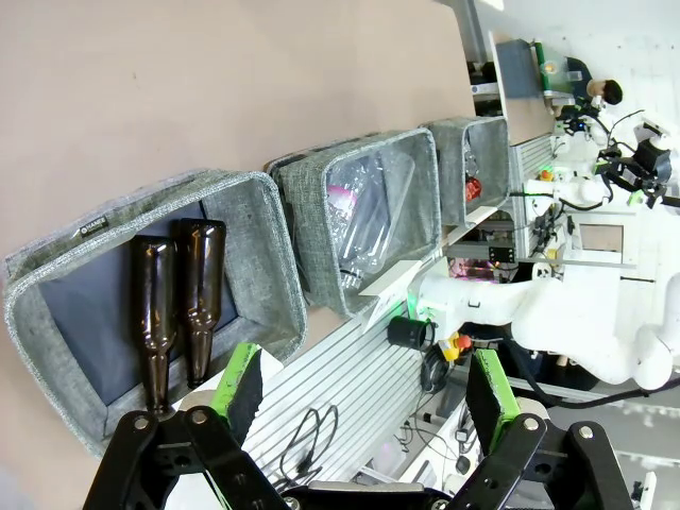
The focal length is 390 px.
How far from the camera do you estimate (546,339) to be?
0.81 m

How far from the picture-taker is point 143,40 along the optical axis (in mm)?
352

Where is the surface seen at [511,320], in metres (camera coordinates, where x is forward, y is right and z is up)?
(0.921, 0.442, -0.154)

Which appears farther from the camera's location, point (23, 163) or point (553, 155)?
point (553, 155)

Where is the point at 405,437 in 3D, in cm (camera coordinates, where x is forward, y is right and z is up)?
(118.7, 21.7, -59.1)

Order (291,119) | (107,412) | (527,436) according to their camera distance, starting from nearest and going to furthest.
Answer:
(527,436), (107,412), (291,119)

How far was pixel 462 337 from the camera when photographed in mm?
1163

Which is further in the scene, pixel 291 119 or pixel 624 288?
pixel 624 288

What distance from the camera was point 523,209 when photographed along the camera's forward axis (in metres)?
1.78

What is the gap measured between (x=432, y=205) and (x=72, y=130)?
57.0 centimetres

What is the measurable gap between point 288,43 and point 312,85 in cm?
7.8

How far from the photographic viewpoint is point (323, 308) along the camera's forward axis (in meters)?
0.61

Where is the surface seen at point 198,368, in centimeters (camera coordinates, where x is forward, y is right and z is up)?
(40.9, -16.2, -12.3)

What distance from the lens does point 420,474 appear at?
981 mm

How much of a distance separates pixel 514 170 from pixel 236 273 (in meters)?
1.69

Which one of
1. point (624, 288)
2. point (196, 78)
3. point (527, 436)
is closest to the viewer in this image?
point (527, 436)

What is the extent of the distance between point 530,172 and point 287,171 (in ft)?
6.08

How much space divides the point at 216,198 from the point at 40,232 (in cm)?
20.6

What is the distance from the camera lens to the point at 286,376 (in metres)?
0.74

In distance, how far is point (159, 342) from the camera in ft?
1.24

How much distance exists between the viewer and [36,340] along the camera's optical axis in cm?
27.7

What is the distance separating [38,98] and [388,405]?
1036mm
